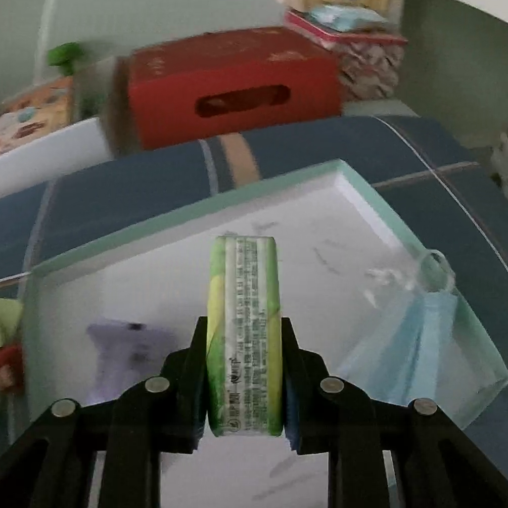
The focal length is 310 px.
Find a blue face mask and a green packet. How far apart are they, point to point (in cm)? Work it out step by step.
Blue face mask: at (393, 363), depth ≈ 16.1 cm
Green packet: at (244, 340), depth ≈ 8.9 cm
Difference in the image plane ≈ 10.1 cm
Depth difference = 16.1 - 8.9 = 7.2 cm
Total distance = sqrt(difference in the image plane^2 + depth difference^2) = sqrt(10.1^2 + 7.2^2) = 12.4 cm
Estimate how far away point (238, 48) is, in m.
0.47
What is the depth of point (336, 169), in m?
0.27
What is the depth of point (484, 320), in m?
0.18
